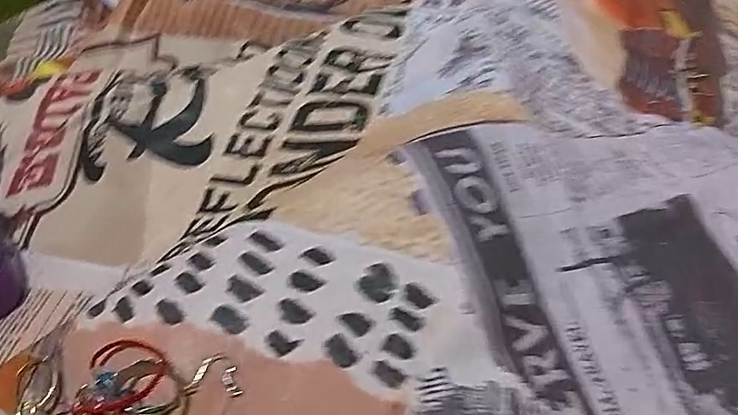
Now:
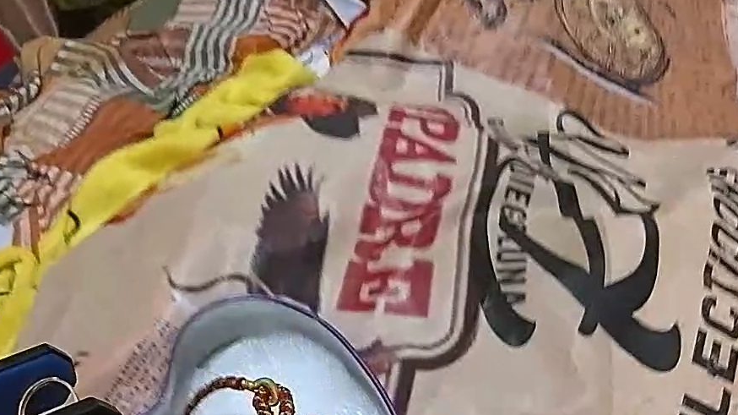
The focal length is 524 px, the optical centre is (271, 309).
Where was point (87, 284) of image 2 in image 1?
out of view
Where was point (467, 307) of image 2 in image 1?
[75, 170]
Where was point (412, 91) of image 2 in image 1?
[128, 65]
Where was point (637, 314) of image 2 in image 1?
[178, 139]
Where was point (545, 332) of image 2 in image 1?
[112, 168]
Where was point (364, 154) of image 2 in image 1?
[32, 106]
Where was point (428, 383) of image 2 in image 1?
[46, 219]
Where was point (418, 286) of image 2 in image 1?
[48, 168]
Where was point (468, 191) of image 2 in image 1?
[87, 106]
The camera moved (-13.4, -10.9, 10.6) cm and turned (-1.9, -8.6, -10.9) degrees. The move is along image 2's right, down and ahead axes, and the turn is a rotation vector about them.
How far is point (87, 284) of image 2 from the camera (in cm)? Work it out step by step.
In image 1: out of view, so can't triangulate
Depth ≈ 26.3 cm
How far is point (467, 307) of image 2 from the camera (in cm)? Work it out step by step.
In image 1: (75, 170)
Lens distortion: too large to triangulate
Depth ≈ 19.7 cm
